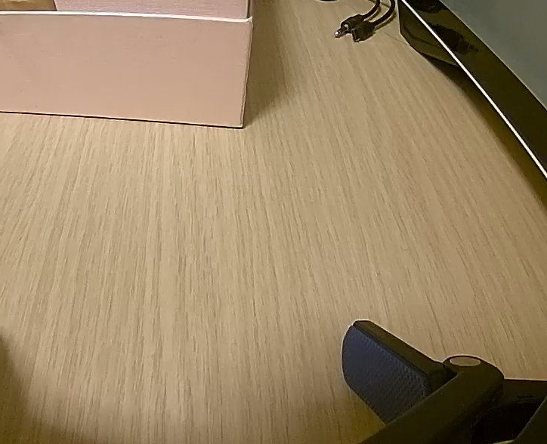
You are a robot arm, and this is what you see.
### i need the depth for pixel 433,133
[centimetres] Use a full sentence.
Pixel 433,133 appears at a camera distance of 27.2 centimetres.

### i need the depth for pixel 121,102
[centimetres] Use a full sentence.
Pixel 121,102 appears at a camera distance of 23.8 centimetres.

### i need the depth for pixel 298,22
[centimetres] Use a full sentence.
Pixel 298,22 appears at a camera distance of 36.3 centimetres.

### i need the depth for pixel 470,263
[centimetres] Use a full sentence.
Pixel 470,263 appears at a camera distance of 20.3 centimetres.

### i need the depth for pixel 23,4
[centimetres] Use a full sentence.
Pixel 23,4 appears at a camera distance of 20.8 centimetres.

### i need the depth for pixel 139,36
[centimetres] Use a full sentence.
Pixel 139,36 appears at a camera distance of 22.2 centimetres.

